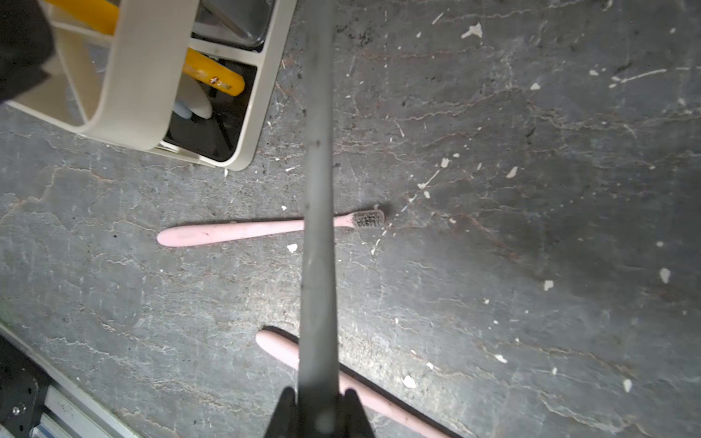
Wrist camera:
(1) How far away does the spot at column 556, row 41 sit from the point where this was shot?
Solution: Estimated at 0.182 metres.
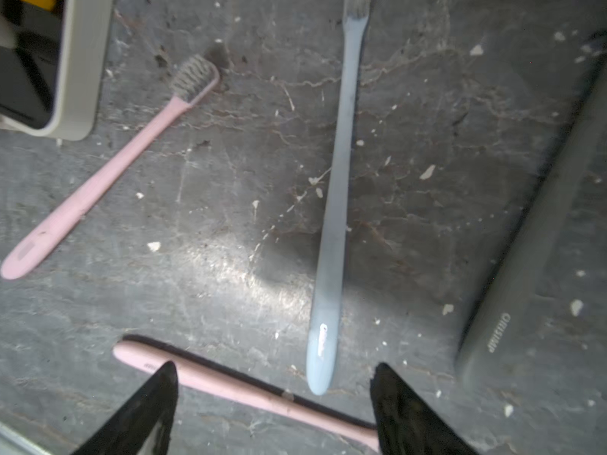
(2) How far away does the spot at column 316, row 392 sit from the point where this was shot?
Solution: Estimated at 0.138 metres.
